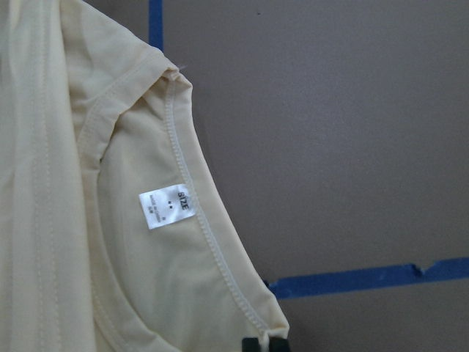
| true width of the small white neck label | 2.6 centimeters |
